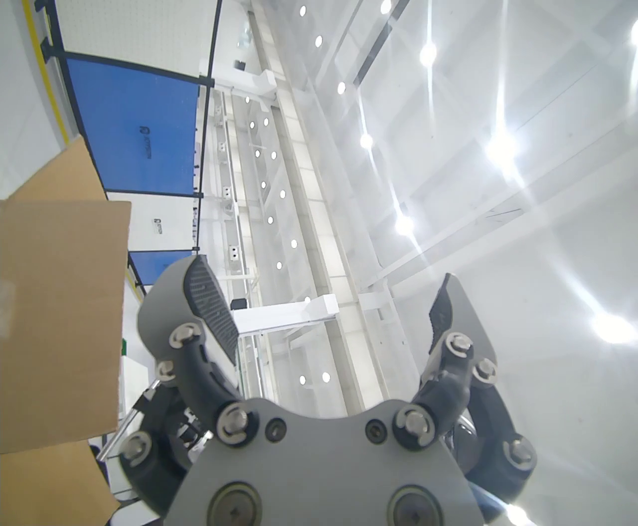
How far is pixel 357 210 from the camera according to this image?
19.303 ft

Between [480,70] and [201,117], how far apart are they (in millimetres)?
3928

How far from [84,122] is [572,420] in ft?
20.902

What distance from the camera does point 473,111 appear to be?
349.5cm

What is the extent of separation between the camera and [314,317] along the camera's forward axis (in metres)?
5.693

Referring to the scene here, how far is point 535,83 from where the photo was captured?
2.782 metres

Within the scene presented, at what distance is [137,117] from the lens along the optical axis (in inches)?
78.95

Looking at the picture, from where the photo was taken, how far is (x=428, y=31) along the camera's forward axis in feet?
12.628

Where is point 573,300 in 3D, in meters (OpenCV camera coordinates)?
(3.104, 0.480, 2.788)

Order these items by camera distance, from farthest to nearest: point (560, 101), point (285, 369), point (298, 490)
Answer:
1. point (285, 369)
2. point (560, 101)
3. point (298, 490)

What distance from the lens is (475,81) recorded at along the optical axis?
3400 mm

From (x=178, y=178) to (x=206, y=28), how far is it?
61.04 inches

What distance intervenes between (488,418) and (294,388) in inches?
295.29

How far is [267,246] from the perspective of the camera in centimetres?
775.5

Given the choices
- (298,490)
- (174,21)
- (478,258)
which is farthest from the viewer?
(478,258)

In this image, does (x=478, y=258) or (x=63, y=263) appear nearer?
(x=63, y=263)

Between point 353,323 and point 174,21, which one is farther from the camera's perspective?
point 353,323

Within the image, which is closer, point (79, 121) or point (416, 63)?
point (79, 121)

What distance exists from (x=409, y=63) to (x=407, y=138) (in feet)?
4.549

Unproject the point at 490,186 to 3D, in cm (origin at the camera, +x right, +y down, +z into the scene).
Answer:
(246.0, -114.5, 349.2)

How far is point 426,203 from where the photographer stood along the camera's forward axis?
174.21 inches

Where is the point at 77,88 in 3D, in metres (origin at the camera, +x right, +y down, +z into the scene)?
(-1.966, -1.371, 1.674)

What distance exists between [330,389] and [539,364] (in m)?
4.434
